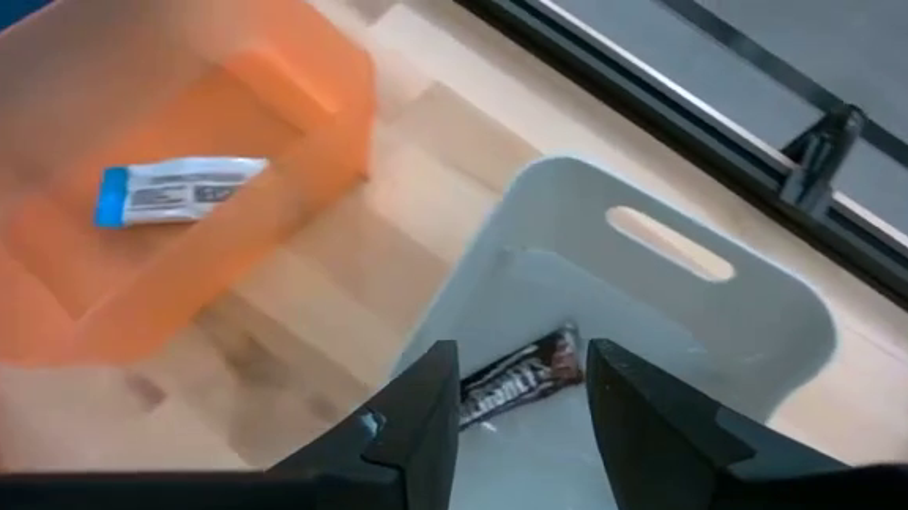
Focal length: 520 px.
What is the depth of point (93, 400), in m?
0.233
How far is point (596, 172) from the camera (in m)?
0.201
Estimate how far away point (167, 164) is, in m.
0.250
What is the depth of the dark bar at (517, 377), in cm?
24.0
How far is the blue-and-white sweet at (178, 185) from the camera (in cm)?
26.0
